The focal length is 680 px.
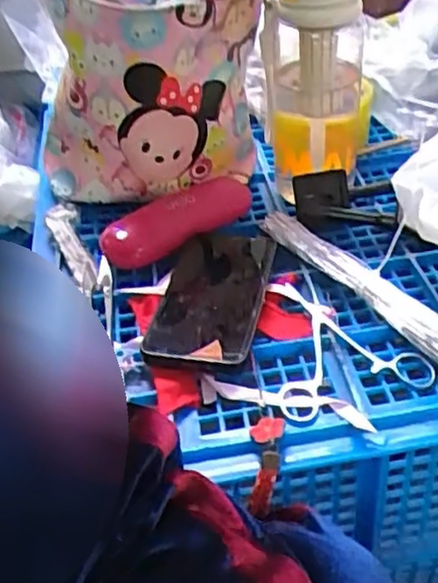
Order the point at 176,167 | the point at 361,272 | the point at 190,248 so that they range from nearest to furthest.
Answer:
the point at 361,272 → the point at 176,167 → the point at 190,248

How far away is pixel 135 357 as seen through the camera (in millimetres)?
499

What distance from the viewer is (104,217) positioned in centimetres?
63.7

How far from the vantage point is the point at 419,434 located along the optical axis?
1.442 ft

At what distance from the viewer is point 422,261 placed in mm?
595

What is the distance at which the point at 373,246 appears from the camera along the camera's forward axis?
0.629 meters

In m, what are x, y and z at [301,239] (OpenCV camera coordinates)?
(0.071, -0.045, 0.592)

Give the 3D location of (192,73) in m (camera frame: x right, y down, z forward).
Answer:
(-0.022, -0.184, 0.584)

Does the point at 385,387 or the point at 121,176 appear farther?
the point at 121,176

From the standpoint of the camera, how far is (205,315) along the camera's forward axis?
71.5cm

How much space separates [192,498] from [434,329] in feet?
0.761

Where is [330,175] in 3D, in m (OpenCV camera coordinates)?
(0.104, -0.108, 0.637)

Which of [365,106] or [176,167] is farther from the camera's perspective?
[365,106]

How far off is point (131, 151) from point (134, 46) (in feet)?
0.306

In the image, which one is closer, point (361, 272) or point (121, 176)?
point (361, 272)

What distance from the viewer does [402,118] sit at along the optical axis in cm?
69.3

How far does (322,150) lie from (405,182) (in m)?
0.146

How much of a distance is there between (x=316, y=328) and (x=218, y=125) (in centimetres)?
22.7

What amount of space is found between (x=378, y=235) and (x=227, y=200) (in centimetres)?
14.2

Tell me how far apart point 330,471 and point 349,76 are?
0.363 meters

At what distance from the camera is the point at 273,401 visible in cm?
47.0

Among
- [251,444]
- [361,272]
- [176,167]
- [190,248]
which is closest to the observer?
[251,444]

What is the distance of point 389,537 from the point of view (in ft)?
1.705
